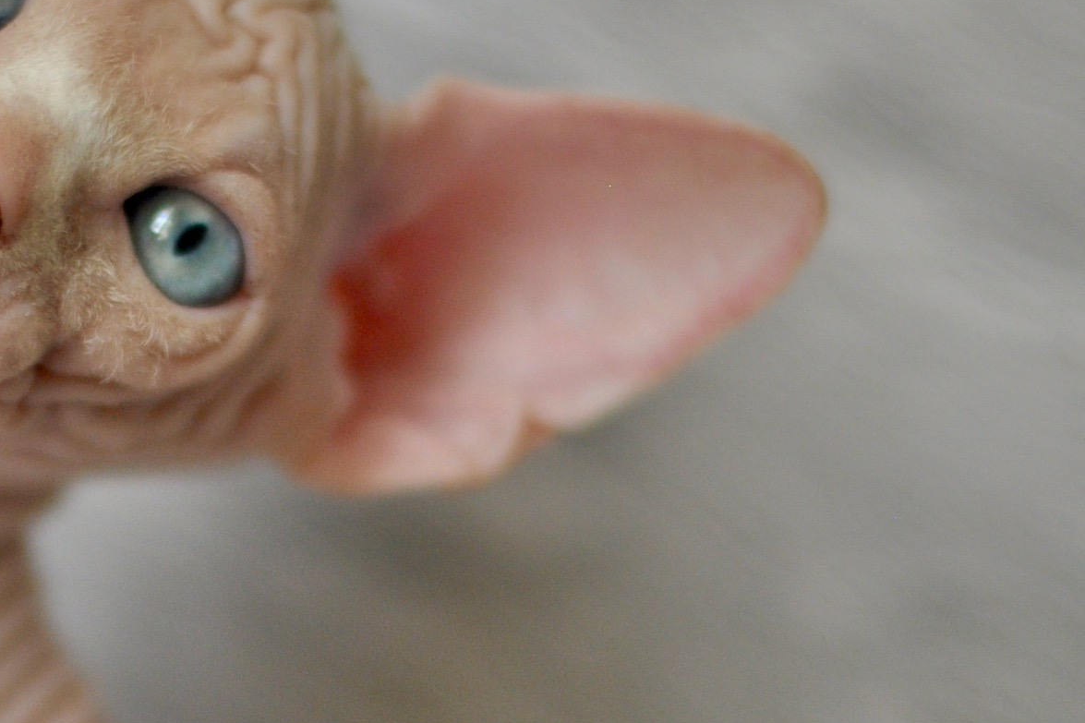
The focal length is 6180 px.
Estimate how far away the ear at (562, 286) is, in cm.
59.8
